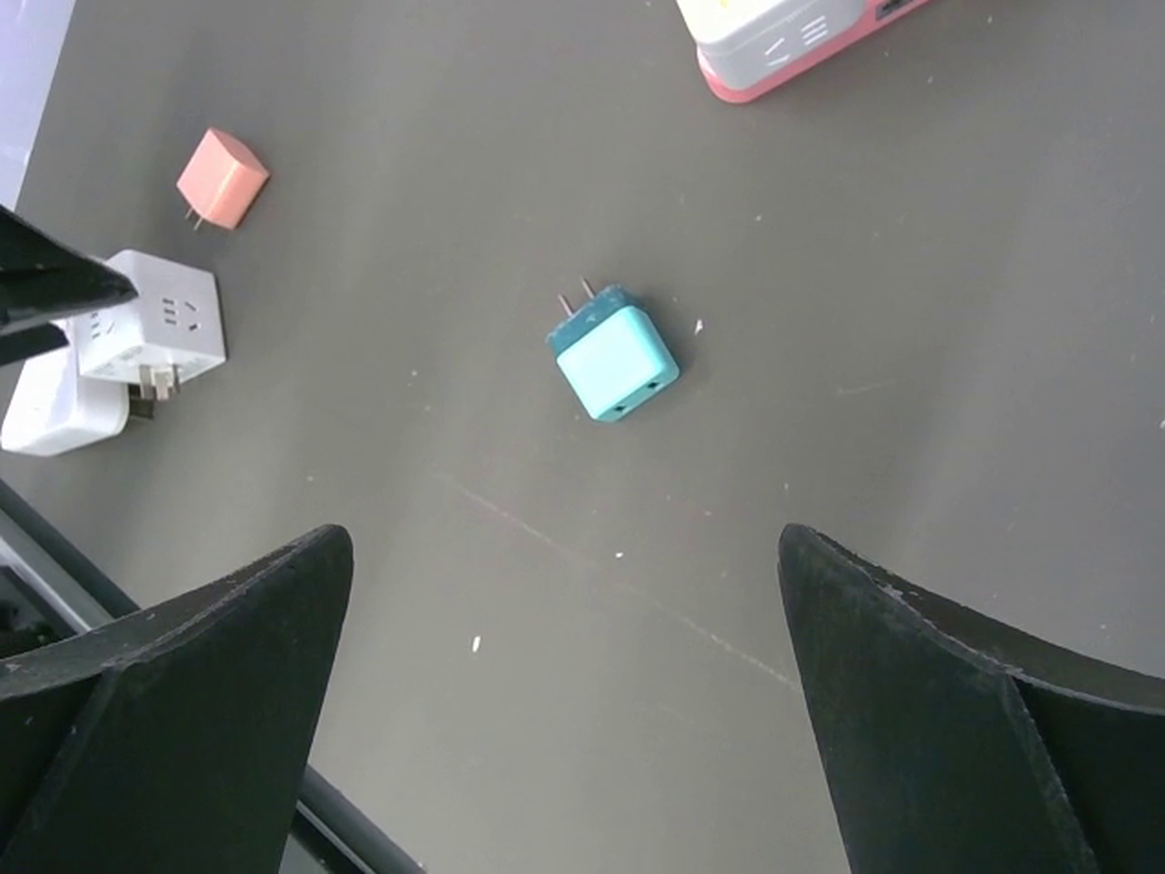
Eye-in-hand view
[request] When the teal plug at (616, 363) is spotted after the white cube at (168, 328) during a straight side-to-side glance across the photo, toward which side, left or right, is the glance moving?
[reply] right
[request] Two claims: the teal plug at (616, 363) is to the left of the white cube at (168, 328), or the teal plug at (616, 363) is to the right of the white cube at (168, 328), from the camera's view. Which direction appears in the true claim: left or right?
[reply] right
